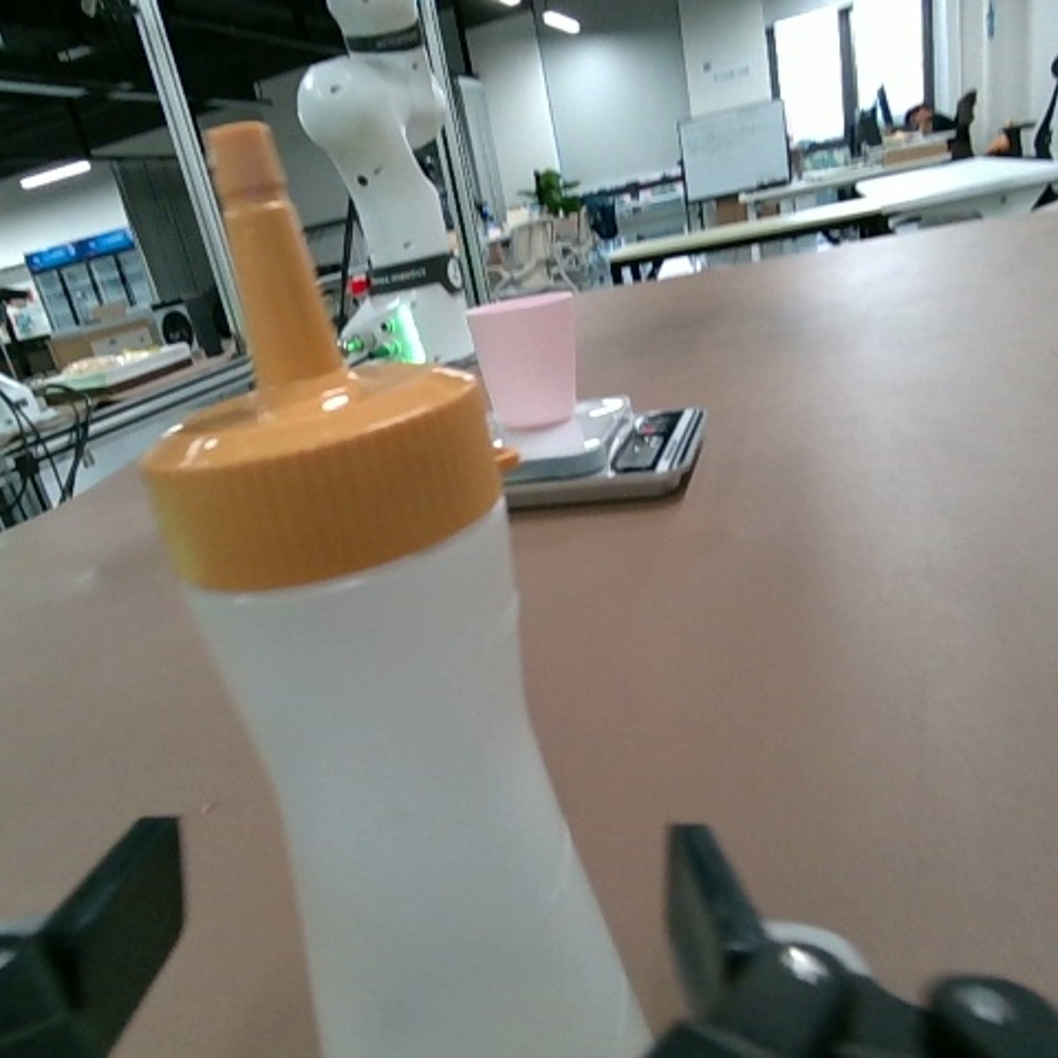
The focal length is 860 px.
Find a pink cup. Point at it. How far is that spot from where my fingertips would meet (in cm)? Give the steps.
Where the fingertips would meet: at (432, 843), depth: about 16.4 cm
Pink cup: at (523, 336), depth: about 56.0 cm
Ahead = object depth - fingertip depth = 56.0 - 16.4 = 39.6 cm
Right of the fingertips: about 3.4 cm
Down from the fingertips: about -18.9 cm
Distance = sqrt(ahead^2 + right^2 + down^2) = sqrt(39.6^2 + 3.4^2 + (-18.9)^2) = 44.0 cm
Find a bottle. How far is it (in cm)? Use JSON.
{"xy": [333, 516], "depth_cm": 10.6}
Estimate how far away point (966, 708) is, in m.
0.28
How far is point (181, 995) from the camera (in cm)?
23.0
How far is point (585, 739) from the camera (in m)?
0.30
